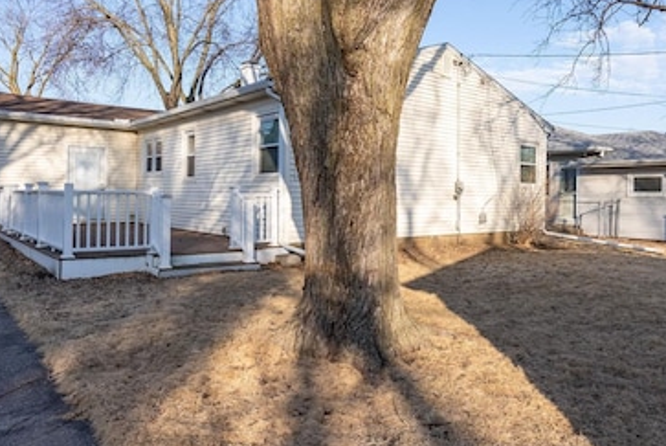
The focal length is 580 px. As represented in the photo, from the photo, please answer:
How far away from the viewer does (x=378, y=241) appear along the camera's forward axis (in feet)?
13.7

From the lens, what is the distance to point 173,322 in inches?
226

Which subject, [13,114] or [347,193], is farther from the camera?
[13,114]

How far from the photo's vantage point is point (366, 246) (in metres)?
4.17

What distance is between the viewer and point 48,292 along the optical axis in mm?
7710

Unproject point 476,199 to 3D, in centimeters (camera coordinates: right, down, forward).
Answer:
(345, -58, 1364)

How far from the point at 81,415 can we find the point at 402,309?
2254 mm

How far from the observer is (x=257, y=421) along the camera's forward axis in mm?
3496

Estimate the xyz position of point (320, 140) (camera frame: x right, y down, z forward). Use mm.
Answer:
(-77, -574, 4022)

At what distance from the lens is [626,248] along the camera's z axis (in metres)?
13.7

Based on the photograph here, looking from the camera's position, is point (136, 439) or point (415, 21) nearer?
point (136, 439)

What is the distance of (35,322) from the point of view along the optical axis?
6.17m

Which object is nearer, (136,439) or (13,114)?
(136,439)

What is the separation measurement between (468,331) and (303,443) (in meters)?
2.56

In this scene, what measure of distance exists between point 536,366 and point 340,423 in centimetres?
177

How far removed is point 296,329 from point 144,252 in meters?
5.28

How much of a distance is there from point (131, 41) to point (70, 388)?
23.1 m

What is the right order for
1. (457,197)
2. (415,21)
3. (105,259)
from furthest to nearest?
1. (457,197)
2. (105,259)
3. (415,21)

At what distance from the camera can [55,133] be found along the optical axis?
1647 cm

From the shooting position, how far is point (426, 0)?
3.93 meters

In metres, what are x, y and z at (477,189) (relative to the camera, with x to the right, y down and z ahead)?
(3.50, -0.80, 13.65)

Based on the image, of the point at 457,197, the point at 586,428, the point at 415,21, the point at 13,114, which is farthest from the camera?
the point at 13,114

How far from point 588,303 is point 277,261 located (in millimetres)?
5273
